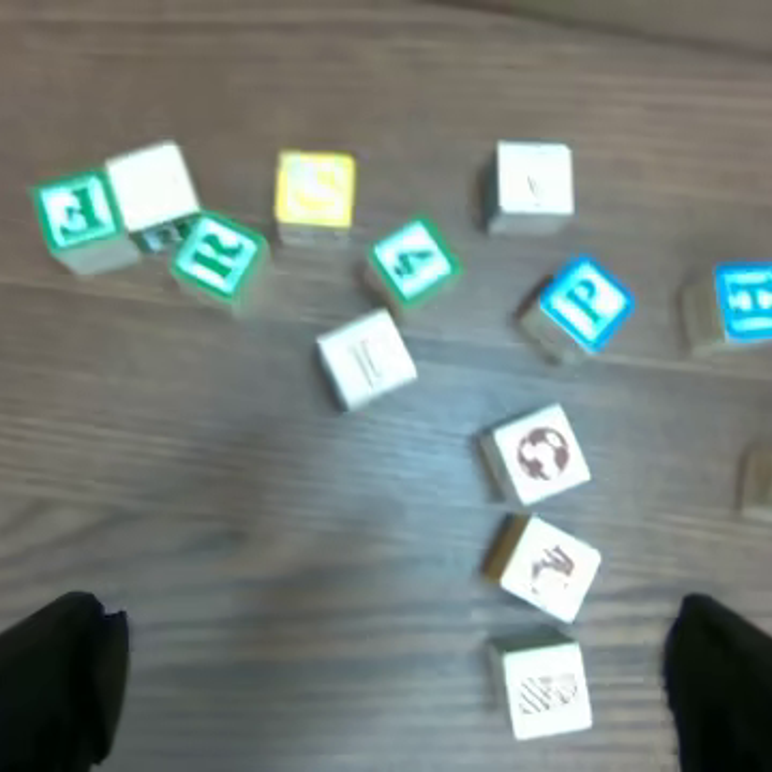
Q: am I lined up on the green-faced cube located at (78, 211) to within 48 millimetres
True or false?
A: false
Q: What forward advance puts the fingertips level with the yellow cube located at (316, 191)? A rough figure will do. Don't use digits.
A: two hundred fourteen millimetres
Q: Please estimate how far the white cube located at (149, 183) lies ahead of the gripper tips along its pointing axis. A rough figure will do. Don't use digits.
A: two hundred twelve millimetres
Q: Before approaching the yellow cube located at (316, 191), how far must I move horizontally and vertically to be lined up? A rough figure will do. Don't use digits.
A: left: twenty-one millimetres, then up: twenty millimetres
Q: If we only count the gripper's forward direction, how far is the green-faced cube located at (78, 211) from the fingertips? A rough figure will do. Don't use digits.
A: two hundred five millimetres
Q: Test item: indicate whether the white cube located at (149, 183) is located left or right of the gripper.
A: left
